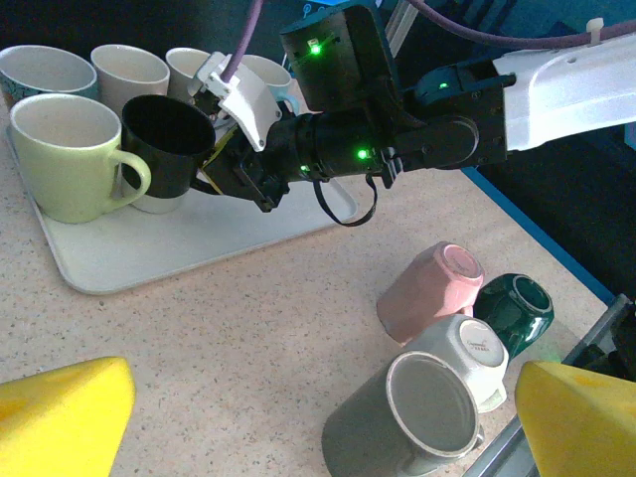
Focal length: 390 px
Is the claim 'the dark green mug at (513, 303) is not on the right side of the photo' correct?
no
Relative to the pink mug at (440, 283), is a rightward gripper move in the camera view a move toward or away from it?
toward
